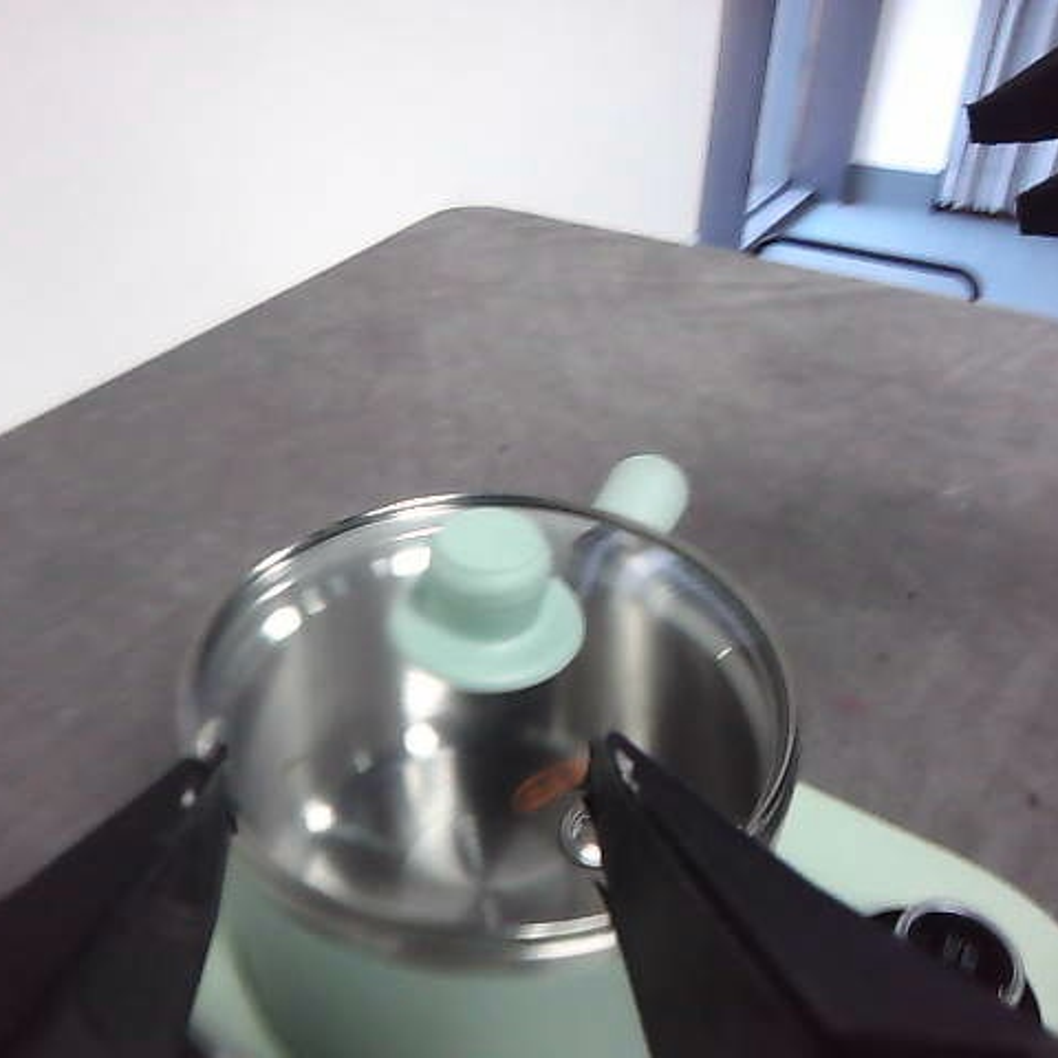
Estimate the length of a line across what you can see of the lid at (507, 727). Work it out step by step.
True span ≈ 15.4 cm
Endpoints: (188, 727), (794, 727)
Span in the image = 794 − 188 = 606 px
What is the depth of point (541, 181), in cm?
109.6
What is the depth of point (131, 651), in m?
0.488
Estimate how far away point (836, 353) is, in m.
0.703
